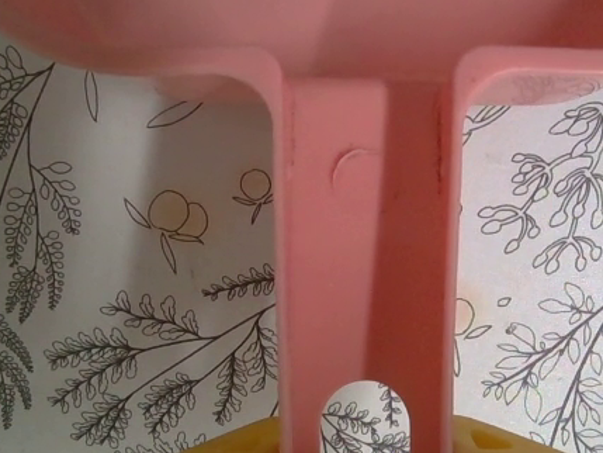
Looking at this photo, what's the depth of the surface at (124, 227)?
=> 12.7 cm.
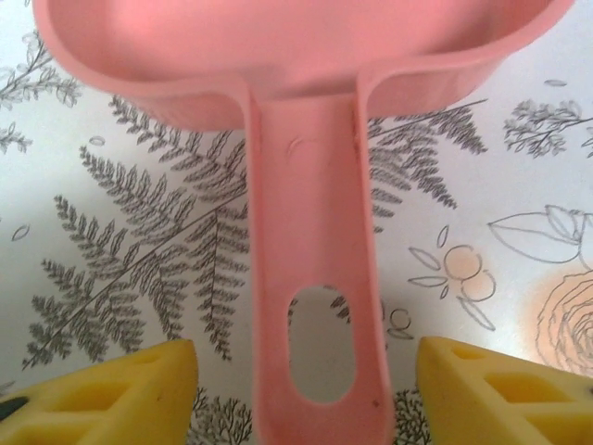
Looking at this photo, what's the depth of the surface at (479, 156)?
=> 10.8 cm.
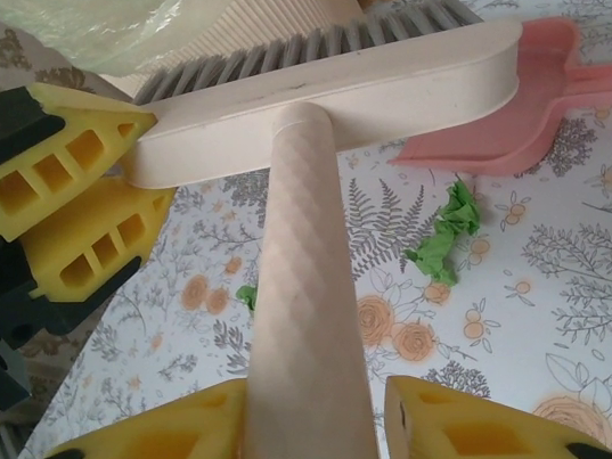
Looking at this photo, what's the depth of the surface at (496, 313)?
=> 29.0 cm.
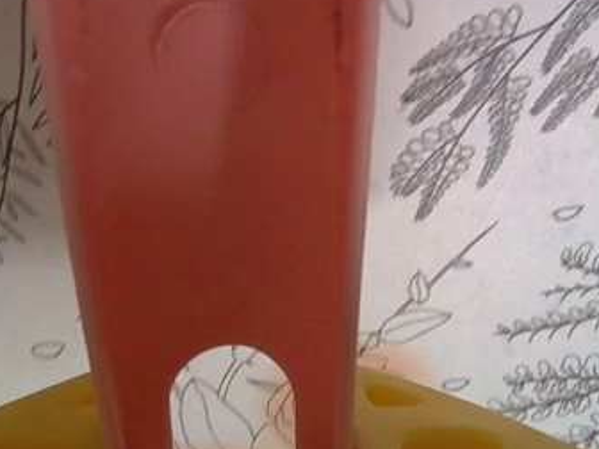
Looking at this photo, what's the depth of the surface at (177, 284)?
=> 6.1 cm.
